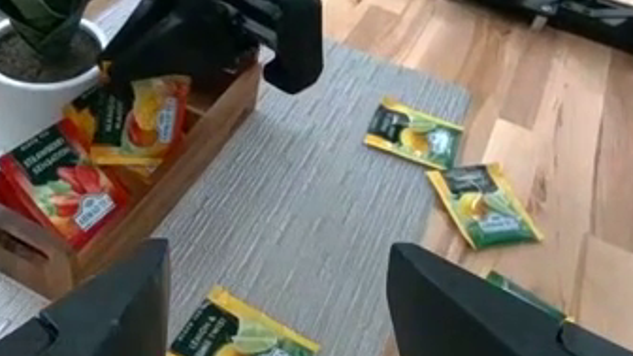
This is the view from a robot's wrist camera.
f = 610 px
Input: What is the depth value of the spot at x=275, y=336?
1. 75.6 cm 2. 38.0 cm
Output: 2. 38.0 cm
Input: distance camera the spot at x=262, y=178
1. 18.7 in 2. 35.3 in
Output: 1. 18.7 in
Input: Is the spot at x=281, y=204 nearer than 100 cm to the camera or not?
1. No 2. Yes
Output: 2. Yes
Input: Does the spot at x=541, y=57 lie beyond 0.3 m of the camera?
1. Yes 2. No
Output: 1. Yes
